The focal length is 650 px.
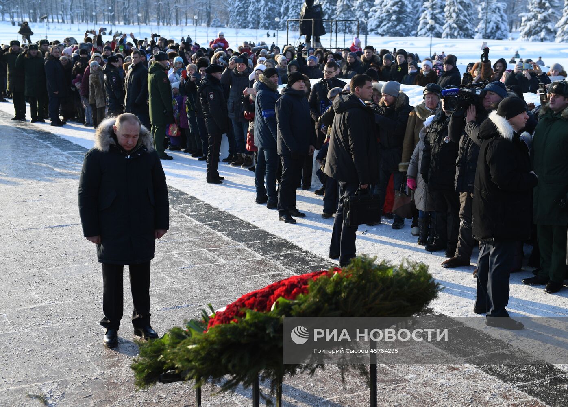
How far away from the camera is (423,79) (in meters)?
15.0

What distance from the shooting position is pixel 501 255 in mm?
5332

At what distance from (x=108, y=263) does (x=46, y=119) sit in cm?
1570

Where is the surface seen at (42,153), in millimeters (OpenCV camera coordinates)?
(-5048, -1048, 13617)

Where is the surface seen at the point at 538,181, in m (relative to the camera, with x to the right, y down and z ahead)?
(2.20, -0.19, 5.65)

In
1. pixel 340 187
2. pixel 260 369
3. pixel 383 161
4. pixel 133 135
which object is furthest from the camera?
pixel 383 161

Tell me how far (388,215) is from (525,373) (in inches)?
178

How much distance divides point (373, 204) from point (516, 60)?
32446 mm

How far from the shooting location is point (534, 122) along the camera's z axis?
271 inches

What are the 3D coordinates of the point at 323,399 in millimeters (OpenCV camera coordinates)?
(253, 1265, 4227)

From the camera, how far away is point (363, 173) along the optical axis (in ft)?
22.0

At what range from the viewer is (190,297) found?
607 cm

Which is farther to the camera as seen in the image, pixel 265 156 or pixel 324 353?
pixel 265 156

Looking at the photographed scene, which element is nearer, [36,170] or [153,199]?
[153,199]

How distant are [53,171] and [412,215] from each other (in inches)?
267

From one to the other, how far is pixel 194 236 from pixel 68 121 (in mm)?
12265

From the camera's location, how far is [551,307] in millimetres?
5848

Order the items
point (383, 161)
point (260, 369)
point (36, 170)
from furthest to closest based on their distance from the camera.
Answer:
point (36, 170)
point (383, 161)
point (260, 369)

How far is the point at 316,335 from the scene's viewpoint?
9.59 feet

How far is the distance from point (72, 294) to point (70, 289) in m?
0.15

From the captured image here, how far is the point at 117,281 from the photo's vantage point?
510 cm

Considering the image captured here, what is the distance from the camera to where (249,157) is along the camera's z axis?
12.3m

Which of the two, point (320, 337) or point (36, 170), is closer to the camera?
point (320, 337)
